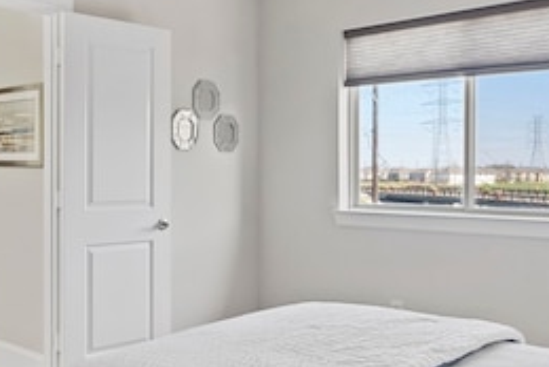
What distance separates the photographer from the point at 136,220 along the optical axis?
3.90m

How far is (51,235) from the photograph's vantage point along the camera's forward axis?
11.6 ft

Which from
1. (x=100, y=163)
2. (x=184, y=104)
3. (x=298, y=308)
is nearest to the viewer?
(x=298, y=308)

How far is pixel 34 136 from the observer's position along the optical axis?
3902 millimetres

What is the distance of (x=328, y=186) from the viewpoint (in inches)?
183

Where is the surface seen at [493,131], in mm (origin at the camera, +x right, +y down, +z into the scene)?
(1236, -292, 4221)

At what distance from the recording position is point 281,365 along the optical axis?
1.90m

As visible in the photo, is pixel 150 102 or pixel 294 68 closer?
pixel 150 102

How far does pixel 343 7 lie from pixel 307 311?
100 inches

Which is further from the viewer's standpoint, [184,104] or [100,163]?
[184,104]

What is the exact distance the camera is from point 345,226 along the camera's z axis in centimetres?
455

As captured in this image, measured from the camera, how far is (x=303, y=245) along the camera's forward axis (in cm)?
474

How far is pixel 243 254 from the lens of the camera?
4.84 m

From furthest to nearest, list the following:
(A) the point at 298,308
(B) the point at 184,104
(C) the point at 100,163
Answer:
(B) the point at 184,104, (C) the point at 100,163, (A) the point at 298,308

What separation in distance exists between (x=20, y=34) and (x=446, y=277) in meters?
2.93

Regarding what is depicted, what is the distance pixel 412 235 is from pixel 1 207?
2.55 metres

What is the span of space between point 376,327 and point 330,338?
220 mm

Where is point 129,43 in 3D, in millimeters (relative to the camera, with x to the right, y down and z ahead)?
(-829, -796, 3856)

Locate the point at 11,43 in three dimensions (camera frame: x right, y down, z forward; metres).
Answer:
(-1.62, -0.87, 4.09)

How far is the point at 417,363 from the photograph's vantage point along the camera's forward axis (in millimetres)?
1968

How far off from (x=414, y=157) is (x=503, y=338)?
2.18 metres

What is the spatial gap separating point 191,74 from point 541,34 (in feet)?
6.60

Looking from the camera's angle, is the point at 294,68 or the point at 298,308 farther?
the point at 294,68
